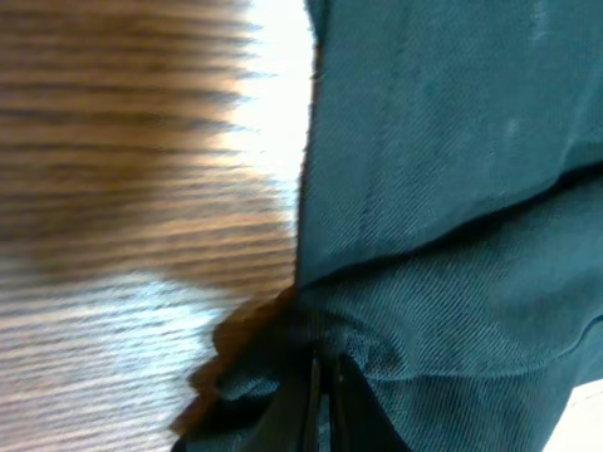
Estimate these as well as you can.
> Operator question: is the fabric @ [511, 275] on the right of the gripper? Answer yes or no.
yes
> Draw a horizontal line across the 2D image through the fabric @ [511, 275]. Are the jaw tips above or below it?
below
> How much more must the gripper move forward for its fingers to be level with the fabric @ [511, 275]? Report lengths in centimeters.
2 centimeters
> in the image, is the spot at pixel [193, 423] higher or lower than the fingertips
lower
